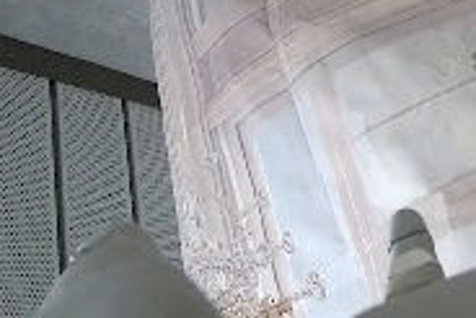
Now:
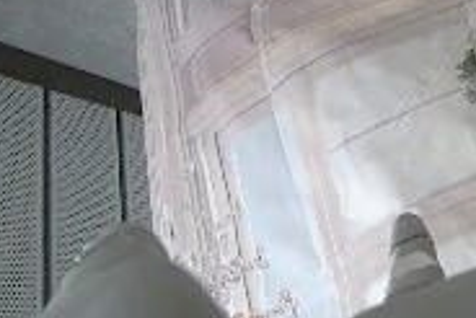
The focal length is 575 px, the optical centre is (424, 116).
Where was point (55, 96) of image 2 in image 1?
[62, 89]
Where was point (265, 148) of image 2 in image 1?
[287, 138]
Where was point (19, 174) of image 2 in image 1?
[31, 166]
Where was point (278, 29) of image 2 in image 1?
[294, 22]
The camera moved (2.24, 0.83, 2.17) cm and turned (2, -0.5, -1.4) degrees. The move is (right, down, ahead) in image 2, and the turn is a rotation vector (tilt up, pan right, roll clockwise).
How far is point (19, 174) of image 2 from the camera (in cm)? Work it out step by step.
In image 1: (31, 166)
Lens distortion: small, but non-square pixels can throw off triangulation
Estimated depth ≈ 126.1 cm
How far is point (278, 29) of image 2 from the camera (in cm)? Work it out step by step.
In image 1: (294, 22)
Lens distortion: small, but non-square pixels can throw off triangulation
Estimated depth ≈ 62.2 cm
